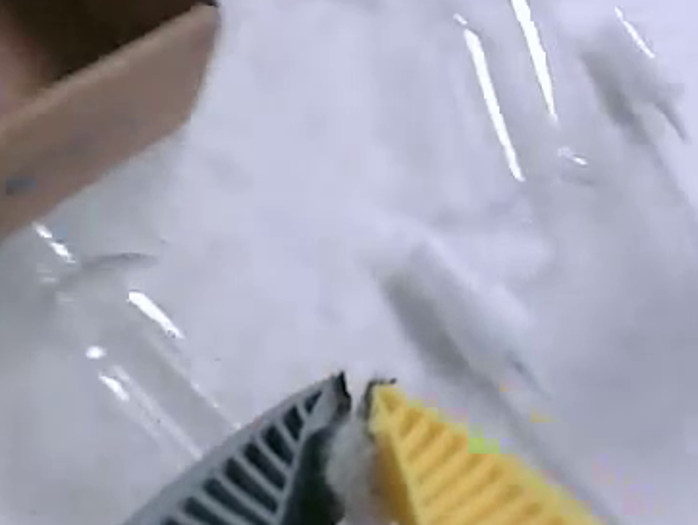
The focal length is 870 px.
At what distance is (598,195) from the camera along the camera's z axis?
1.060 feet

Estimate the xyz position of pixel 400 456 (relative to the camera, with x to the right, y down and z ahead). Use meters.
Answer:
(0.007, 0.025, 0.114)

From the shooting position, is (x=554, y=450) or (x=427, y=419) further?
(x=554, y=450)

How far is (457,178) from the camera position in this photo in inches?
12.05

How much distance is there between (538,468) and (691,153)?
0.525 ft

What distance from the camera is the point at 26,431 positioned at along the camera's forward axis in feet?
0.743

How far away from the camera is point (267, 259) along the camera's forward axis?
26.9 centimetres

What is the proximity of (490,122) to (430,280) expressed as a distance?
75 mm

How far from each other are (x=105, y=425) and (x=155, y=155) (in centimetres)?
8.5

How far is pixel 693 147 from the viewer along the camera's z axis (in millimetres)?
351

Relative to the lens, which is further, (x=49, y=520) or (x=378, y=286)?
(x=378, y=286)

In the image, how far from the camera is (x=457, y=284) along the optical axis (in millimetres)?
286

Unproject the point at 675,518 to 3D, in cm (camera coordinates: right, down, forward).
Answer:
(10.4, 8.1, 27.2)

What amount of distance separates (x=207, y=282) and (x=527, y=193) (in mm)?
123

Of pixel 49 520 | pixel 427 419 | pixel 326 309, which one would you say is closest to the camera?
pixel 427 419

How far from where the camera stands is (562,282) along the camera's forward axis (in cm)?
30.0

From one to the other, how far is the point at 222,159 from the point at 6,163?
8.2 cm

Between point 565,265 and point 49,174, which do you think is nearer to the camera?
point 49,174

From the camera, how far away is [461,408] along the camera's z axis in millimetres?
266

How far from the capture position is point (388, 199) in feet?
0.961

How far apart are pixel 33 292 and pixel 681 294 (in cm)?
22.0

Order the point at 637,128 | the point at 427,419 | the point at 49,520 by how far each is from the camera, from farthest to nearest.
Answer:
the point at 637,128, the point at 49,520, the point at 427,419

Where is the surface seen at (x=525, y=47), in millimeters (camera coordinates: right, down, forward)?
(71, -87, 346)
